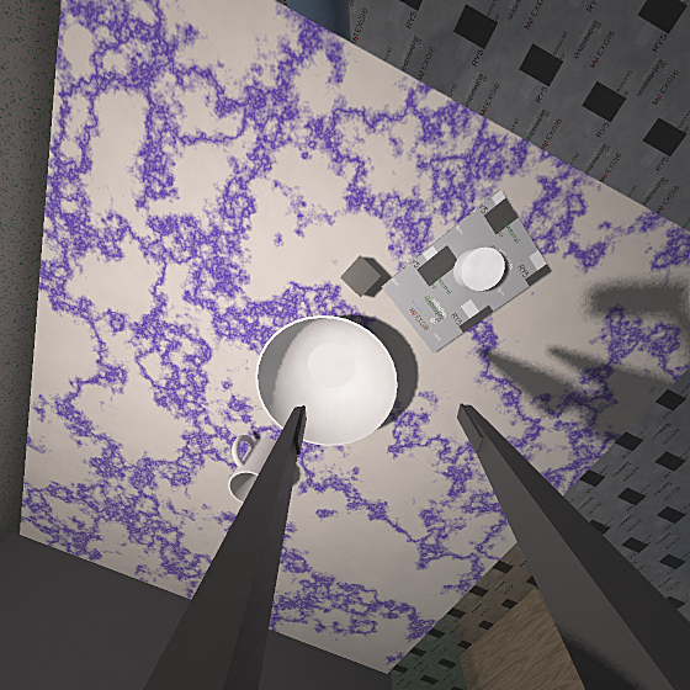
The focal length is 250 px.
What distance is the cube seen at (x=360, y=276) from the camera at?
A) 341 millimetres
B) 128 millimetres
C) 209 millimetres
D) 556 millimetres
A
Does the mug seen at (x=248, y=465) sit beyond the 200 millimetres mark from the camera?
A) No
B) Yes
B
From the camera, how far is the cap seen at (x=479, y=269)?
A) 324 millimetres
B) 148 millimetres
A
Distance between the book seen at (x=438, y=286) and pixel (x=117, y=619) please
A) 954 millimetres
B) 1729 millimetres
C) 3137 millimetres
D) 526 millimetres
A
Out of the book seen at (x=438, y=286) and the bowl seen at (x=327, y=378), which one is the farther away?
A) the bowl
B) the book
A
